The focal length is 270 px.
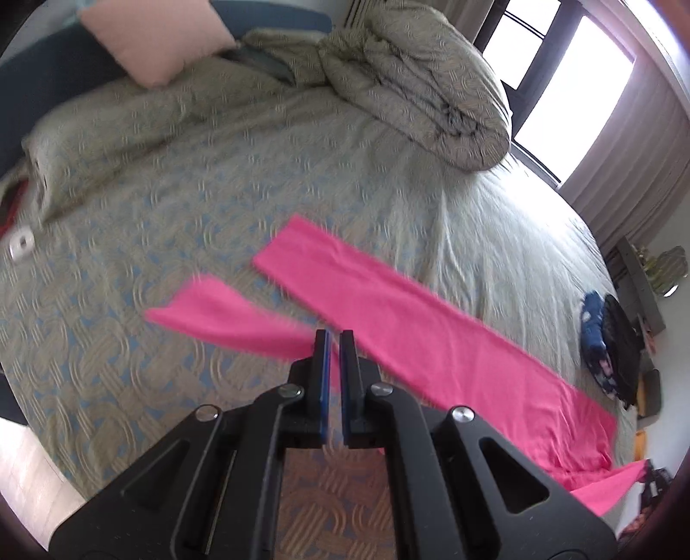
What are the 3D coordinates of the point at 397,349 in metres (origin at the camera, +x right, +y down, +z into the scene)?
(0.070, 0.085, 0.283)

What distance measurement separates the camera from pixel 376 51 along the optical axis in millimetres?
575

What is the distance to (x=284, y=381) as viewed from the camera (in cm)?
23.2

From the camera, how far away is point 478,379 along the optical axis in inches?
11.12

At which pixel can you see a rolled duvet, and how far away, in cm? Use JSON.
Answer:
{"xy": [422, 86], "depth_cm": 57.5}

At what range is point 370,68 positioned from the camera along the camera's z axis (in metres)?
0.642

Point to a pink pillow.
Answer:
(151,38)

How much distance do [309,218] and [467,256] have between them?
0.277 metres

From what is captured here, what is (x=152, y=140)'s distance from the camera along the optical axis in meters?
0.346

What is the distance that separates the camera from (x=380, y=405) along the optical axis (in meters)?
0.071

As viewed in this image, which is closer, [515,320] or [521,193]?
[515,320]

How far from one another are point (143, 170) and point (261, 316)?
0.330 meters

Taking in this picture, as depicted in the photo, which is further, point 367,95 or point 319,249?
point 367,95

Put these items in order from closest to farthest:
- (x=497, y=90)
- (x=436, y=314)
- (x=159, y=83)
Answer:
(x=436, y=314), (x=159, y=83), (x=497, y=90)

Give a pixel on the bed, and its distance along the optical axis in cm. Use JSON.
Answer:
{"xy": [216, 206], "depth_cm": 33.5}

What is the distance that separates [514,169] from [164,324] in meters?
1.280

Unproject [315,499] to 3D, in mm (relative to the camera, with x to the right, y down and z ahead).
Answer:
(-16, 196, 165)

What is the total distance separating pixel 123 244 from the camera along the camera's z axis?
0.832 ft

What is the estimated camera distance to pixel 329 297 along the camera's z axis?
0.979ft

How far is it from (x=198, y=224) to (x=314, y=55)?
0.740 metres
